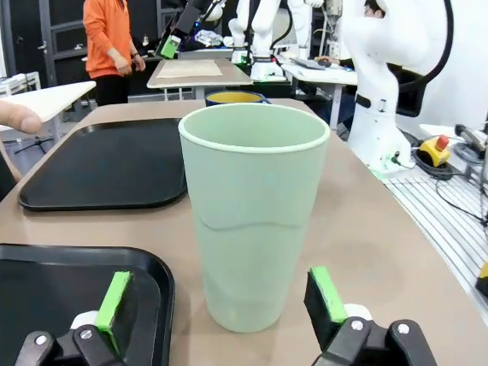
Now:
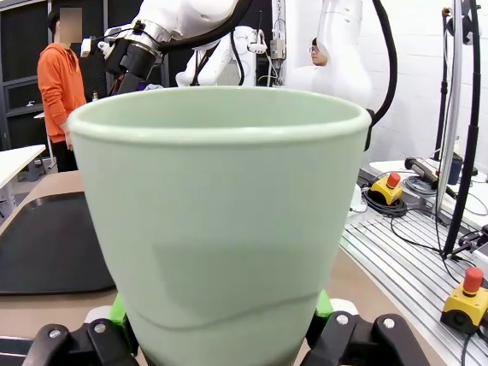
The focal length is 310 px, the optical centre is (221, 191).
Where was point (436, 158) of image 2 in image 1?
[485, 130]
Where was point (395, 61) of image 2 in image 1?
[451, 25]
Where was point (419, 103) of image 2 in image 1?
[471, 76]
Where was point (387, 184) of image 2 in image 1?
[436, 146]
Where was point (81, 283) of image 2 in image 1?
[131, 199]
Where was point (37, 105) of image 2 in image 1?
[85, 48]
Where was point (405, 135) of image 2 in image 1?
[455, 107]
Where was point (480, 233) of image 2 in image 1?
out of view
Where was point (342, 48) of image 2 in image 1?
[401, 2]
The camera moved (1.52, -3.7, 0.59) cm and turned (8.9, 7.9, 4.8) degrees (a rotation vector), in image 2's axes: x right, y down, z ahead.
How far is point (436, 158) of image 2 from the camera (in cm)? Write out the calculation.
Same point in image 1: (485, 130)
Lens distortion: too large to triangulate
Depth ≈ 117.0 cm
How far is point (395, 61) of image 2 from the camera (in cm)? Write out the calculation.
Same point in image 1: (451, 25)
Lens distortion: too large to triangulate
Depth ≈ 63.0 cm
